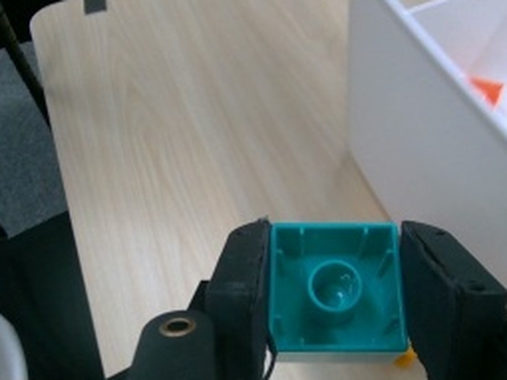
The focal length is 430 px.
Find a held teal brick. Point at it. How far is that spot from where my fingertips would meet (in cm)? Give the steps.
Where the fingertips would meet: at (331, 251), depth: about 11.2 cm
Held teal brick: at (335, 287), depth: about 9.6 cm
Forward = object depth - fingertip depth = 9.6 - 11.2 = -1.6 cm
Right of the fingertips: about 0.0 cm
Down from the fingertips: about 0.7 cm
Total distance = sqrt(forward^2 + right^2 + down^2) = sqrt((-1.6)^2 + 0.0^2 + 0.7^2) = 1.7 cm
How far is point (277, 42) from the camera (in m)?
0.380
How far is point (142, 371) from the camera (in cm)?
5.8
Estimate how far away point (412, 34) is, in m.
0.158
